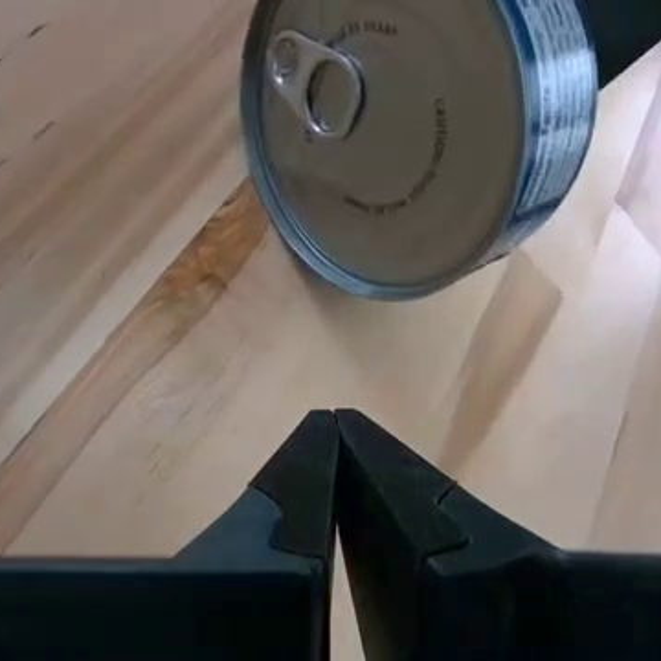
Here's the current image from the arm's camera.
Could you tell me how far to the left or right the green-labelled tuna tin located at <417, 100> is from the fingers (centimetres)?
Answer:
right 1.7
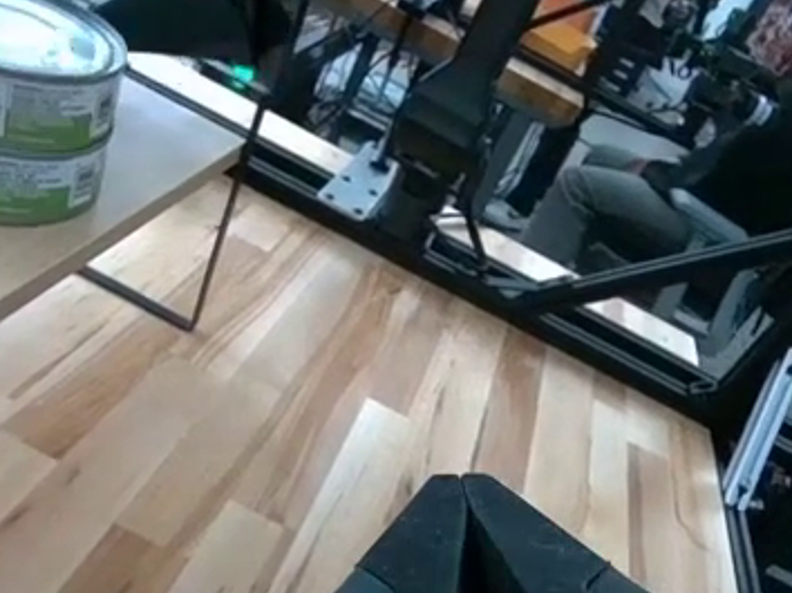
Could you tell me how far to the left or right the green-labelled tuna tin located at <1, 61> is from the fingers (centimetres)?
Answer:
left 14.7
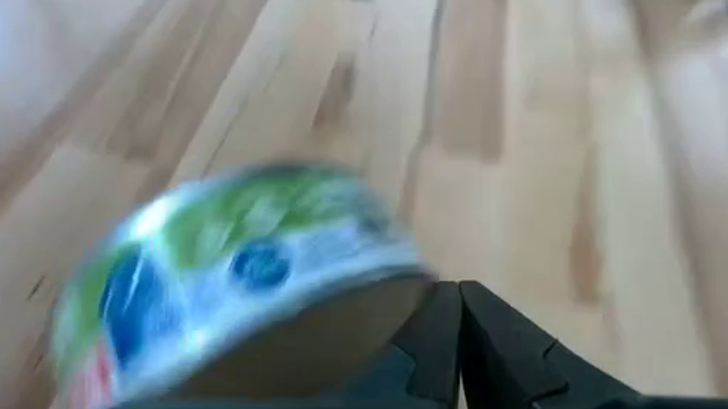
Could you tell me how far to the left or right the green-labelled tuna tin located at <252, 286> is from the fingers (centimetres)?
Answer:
left 3.8
